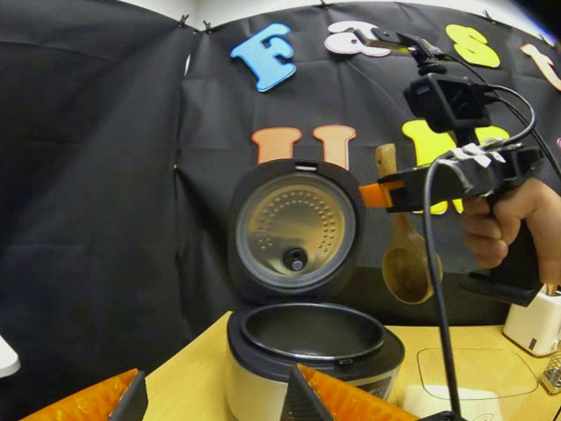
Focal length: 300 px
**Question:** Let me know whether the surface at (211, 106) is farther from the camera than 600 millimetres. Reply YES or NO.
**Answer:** YES

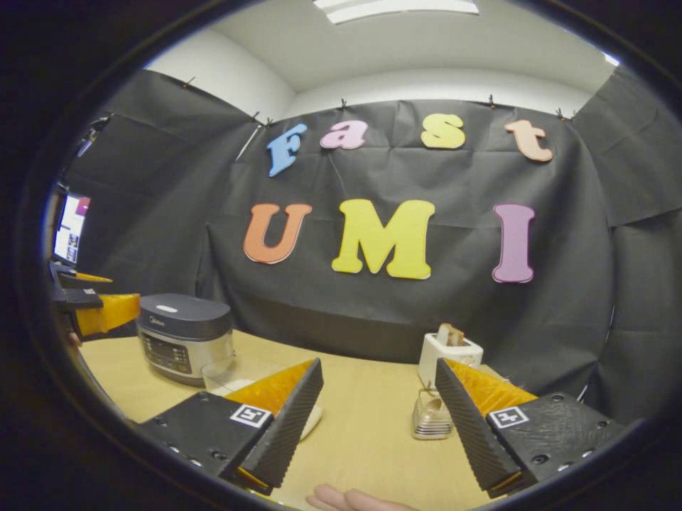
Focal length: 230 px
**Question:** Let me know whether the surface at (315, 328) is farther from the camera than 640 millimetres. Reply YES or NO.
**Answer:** YES

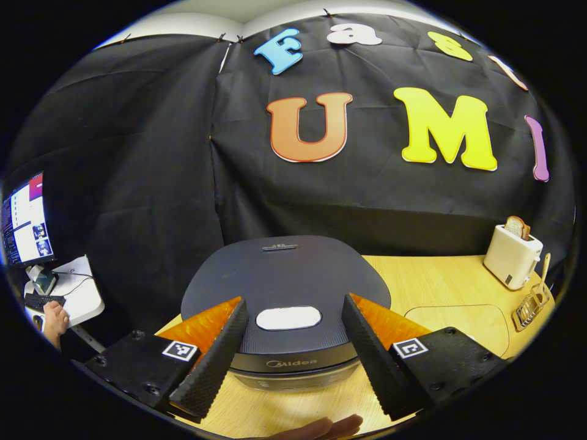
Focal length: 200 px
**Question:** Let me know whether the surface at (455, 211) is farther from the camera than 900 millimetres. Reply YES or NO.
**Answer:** NO

